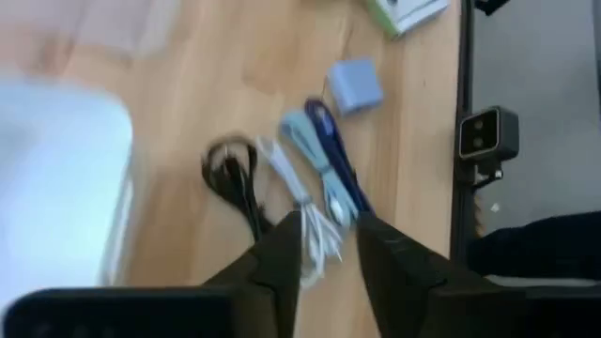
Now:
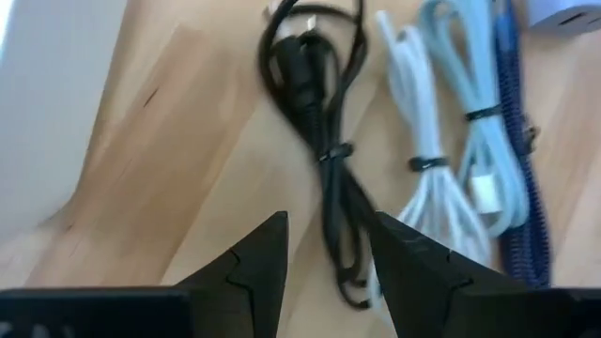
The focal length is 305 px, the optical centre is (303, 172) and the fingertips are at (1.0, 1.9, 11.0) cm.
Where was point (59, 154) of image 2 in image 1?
[114, 252]
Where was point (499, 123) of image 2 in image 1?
[334, 173]
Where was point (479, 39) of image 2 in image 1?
[310, 137]
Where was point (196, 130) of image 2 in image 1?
[181, 221]
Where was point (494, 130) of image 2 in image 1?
[332, 178]
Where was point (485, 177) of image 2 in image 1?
[336, 203]
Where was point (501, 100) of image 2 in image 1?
[331, 162]
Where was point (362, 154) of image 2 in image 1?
[270, 209]
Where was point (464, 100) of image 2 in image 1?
[314, 166]
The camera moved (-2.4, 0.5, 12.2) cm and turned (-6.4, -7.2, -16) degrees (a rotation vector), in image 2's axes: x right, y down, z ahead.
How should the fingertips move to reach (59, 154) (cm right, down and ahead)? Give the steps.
Match in image 1: (114, 252)
Lens distortion: small
With the camera's turn undone = (114, 252) rotated by (6.4, 7.2, 16) degrees = (156, 167)
Disparity in x = 156 - 59 = 97 px
Pixels from centre = 156 - 303 = -147 px
Depth = (focal length · move right - pixels from centre · move ahead) / disparity = (305 · (-2.4) - (-147) · 12.2) / 97 = (-732 - (-1793.4)) / 97 = 1061.4 / 97 = 10.9 cm
Right of the camera = (x - centre x) · depth / focal length = (59 - 303) · 10.9 / 305 = -8.7 cm
Down from the camera = (y - centre y) · depth / focal length = (154 - 172) · 10.9 / 305 = -0.6 cm
From the fingertips = (right, down, depth) - fingertips = (-8.7, -0.6, 10.9) - (1.0, 1.9, 11.0) = (-9.7, -2.5, -0.1) cm
Would closing now pinch that exact spot? no
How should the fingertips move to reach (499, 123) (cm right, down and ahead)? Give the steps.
Match in image 1: (334, 173)
Lens distortion: small
With the camera's turn undone = (334, 173) rotated by (6.4, 7.2, 16) degrees = (376, 153)
Disparity in x = 376 - 499 = -123 px
Pixels from centre = 376 - 303 = 73 px
Depth = (focal length · move right - pixels from centre · move ahead) / disparity = (305 · (-2.4) - 73 · 12.2) / (-123) = (-732 - 890.6) / (-123) = -1622.6 / (-123) = 13.2 cm
Right of the camera = (x - centre x) · depth / focal length = (499 - 303) · 13.2 / 305 = 8.5 cm
Down from the camera = (y - centre y) · depth / focal length = (123 - 172) · 13.2 / 305 = -2.1 cm
From the fingertips = (right, down, depth) - fingertips = (8.5, -2.1, 13.2) - (1.0, 1.9, 11.0) = (7.5, -4.0, 2.2) cm
Would closing now pinch that exact spot? no
